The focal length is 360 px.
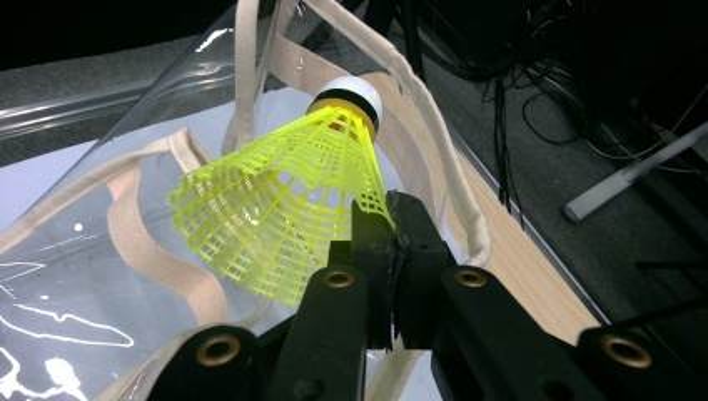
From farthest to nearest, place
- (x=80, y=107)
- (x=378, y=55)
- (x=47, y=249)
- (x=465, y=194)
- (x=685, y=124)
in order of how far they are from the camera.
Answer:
1. (x=685, y=124)
2. (x=80, y=107)
3. (x=47, y=249)
4. (x=378, y=55)
5. (x=465, y=194)

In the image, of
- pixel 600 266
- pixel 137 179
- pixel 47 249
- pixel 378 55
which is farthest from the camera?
pixel 600 266

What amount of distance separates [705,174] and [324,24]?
1973 millimetres

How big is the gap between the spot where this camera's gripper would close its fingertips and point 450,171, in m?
0.047

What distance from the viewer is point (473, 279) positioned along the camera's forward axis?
0.071 m

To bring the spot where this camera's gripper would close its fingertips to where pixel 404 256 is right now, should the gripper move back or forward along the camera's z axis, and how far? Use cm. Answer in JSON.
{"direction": "back", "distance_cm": 3.3}

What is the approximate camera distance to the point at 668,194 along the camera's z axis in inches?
56.13

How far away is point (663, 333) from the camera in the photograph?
1.122 meters

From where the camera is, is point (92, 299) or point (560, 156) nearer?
point (92, 299)

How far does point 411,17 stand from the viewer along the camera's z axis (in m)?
1.249

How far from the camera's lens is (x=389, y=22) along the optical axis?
1334 mm

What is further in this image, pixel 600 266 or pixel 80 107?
pixel 600 266

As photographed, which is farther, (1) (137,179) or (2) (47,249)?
(2) (47,249)

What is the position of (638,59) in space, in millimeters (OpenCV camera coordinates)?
(1017, -501, 1283)

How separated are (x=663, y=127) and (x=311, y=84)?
183.1 centimetres

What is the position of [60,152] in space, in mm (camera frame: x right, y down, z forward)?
(-256, -41, 315)

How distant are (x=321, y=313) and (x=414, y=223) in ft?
0.126

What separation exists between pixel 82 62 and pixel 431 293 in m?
1.437

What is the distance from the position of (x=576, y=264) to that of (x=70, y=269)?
1.311 m

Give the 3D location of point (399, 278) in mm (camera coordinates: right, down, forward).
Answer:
(10, 17, 81)

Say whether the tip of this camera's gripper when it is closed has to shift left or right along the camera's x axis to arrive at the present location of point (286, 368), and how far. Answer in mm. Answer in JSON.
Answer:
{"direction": "left", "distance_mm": 18}

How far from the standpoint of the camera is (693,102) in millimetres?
1279

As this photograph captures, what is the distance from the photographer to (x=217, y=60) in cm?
21.0

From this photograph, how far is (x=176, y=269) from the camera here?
209mm

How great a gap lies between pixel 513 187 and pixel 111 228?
1.270 metres

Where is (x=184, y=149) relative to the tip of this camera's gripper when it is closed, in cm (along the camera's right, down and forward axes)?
(-10.5, -3.5, 9.5)

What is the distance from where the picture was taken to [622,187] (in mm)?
1336
